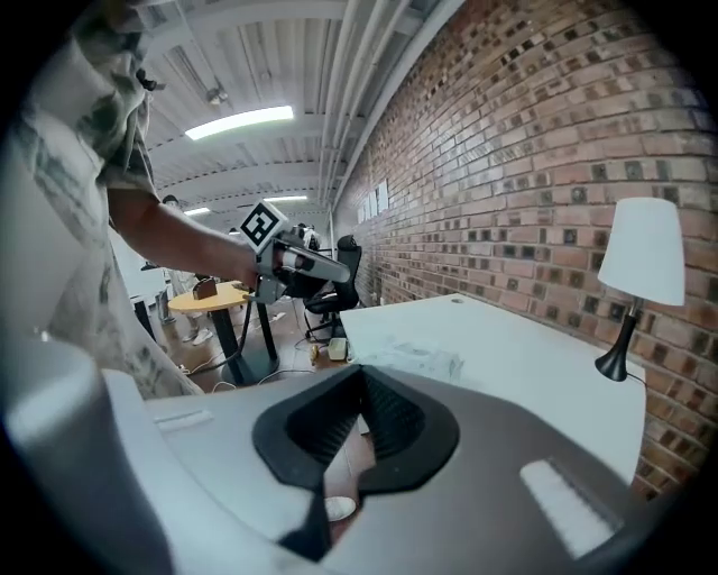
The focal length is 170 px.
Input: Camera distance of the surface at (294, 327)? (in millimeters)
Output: Roughly 2047 millimeters from the viewpoint.
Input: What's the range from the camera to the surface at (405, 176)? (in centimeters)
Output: The depth is 111.5 centimeters.
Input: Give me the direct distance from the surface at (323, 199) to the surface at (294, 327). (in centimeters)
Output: roughly 361.4 centimeters
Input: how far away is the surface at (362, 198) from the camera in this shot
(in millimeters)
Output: It's 2198 millimeters away.
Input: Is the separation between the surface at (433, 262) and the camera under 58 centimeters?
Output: No.
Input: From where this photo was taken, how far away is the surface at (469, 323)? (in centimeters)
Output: The camera is 48.2 centimeters from the surface at (469, 323).
